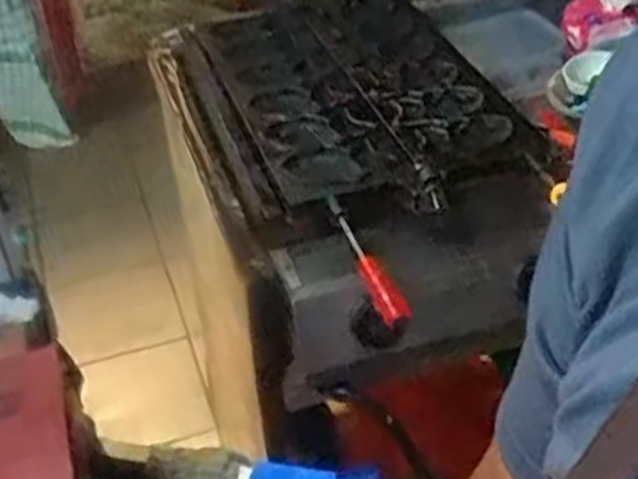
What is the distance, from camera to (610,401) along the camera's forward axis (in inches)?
9.98

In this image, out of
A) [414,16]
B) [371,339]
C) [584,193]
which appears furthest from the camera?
[414,16]

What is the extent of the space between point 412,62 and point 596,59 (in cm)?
28.6

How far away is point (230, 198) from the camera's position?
109.1cm

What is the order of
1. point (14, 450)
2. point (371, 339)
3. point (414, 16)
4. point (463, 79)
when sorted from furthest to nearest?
1. point (414, 16)
2. point (463, 79)
3. point (371, 339)
4. point (14, 450)

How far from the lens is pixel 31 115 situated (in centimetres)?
82.4

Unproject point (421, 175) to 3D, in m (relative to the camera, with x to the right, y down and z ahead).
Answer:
(0.116, -0.072, 1.017)

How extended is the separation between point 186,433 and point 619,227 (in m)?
1.841

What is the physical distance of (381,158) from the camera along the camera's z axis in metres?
1.044

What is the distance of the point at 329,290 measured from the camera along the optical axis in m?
0.976

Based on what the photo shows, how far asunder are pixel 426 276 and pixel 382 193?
106 mm

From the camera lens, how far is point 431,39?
1317 millimetres

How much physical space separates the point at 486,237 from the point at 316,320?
0.216 metres

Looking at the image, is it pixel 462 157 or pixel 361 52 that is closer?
pixel 462 157

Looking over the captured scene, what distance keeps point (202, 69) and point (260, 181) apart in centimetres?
41.8

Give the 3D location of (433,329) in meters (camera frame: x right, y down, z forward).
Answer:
(0.126, 0.100, 0.996)

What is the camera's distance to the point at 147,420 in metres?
1.999

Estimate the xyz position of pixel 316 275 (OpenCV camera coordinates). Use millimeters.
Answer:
(-2, 39, 993)

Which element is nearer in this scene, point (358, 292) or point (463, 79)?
point (358, 292)

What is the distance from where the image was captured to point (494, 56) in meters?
1.438

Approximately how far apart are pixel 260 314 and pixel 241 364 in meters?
1.003

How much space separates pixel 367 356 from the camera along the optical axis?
970 mm

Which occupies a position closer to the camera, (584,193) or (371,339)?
(584,193)
